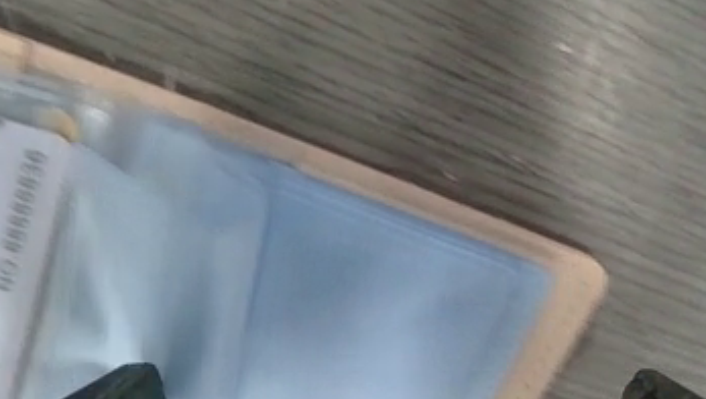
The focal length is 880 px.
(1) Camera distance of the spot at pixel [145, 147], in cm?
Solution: approximately 14.1 centimeters
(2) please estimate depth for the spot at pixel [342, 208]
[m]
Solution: approximately 0.148 meters
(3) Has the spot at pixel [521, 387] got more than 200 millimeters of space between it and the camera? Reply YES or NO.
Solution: NO
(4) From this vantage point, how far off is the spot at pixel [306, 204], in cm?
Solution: approximately 14.7 centimeters
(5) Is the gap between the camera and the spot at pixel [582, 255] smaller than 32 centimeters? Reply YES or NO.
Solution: YES
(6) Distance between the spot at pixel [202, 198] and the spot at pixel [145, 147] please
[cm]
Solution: approximately 1.2 centimeters
